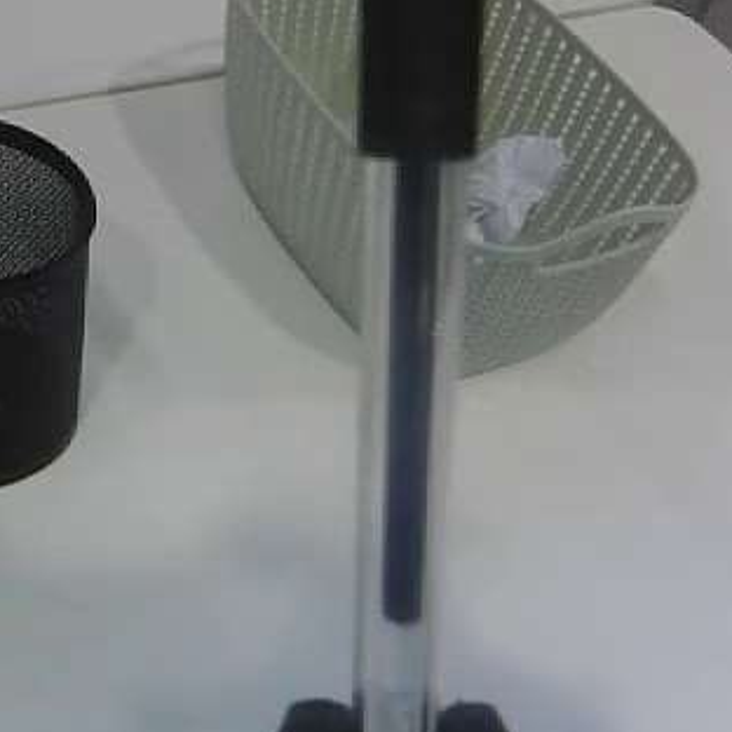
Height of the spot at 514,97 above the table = 4.6 centimetres
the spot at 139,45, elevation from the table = 0.0 centimetres
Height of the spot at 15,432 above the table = 2.7 centimetres
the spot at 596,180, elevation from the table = 4.6 centimetres
